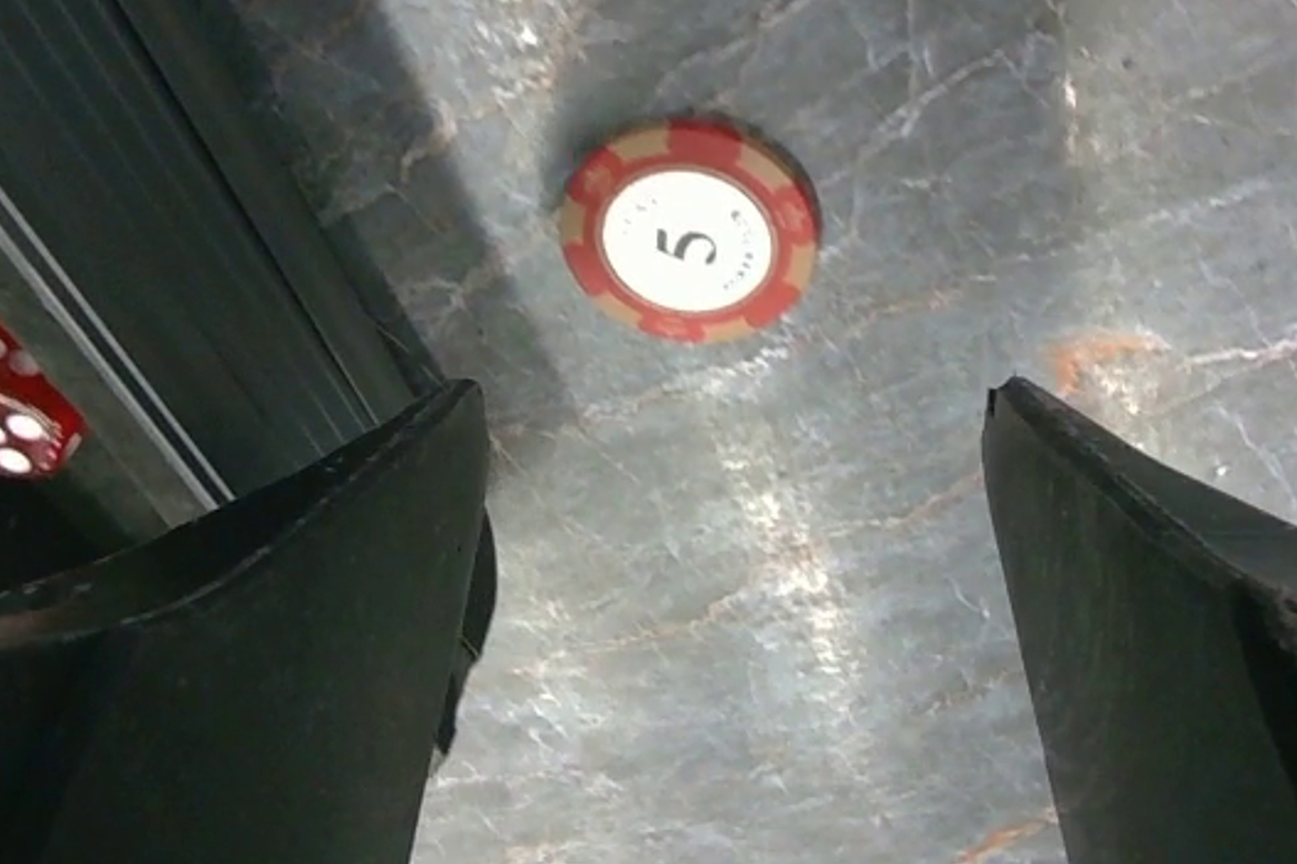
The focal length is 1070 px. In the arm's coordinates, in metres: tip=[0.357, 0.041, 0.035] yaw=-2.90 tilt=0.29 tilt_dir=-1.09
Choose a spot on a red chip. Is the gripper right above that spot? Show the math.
Red chip: pixel (687, 212)
Where the gripper would land: (746, 296)
Offset right in the image ≈ -0.009 m
Offset up in the image ≈ 0.015 m
Image right, in the arm's axes = (cos(yaw), sin(yaw)) = (cos(-2.90), sin(-2.90)) = (-0.971, -0.239)
Image up, in the arm's axes = (-sin(yaw), cos(yaw)) = (0.239, -0.971)
Move = offset right * image right + offset up * image up = -0.009 * (-0.971, -0.239) + 0.015 * (0.239, -0.971) = (0.012, -0.012) m
New position = tip + move = (0.357, 0.041) + (0.012, -0.012) = (0.369, 0.029) m
Length of the move = sqrt(0.012^2 + (-0.012)^2) = 0.017 m
Lined up (within 0.02 m)? 0.017 < 0.02, so yes
